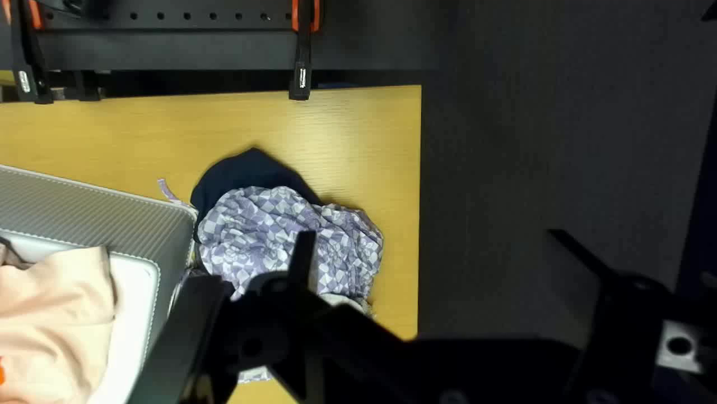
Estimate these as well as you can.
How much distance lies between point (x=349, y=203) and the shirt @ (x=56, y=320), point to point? 360 mm
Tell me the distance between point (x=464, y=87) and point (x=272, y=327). 1299 mm
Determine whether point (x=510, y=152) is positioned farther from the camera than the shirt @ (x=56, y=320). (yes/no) yes
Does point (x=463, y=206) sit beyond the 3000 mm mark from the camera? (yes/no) no
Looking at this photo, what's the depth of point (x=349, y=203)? 595 mm
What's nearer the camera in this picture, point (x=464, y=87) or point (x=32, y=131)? point (x=32, y=131)
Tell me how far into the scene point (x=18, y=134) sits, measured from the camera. 511 mm
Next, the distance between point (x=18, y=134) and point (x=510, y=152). 1272 mm
